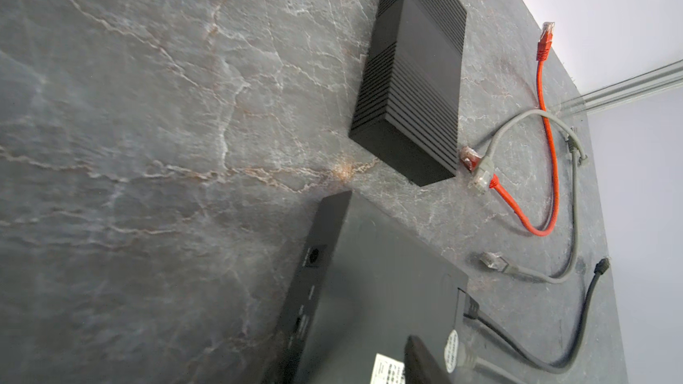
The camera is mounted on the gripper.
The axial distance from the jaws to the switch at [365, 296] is 1.0 in.
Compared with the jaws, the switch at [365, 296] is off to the right.
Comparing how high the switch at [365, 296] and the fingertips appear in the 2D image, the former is higher.
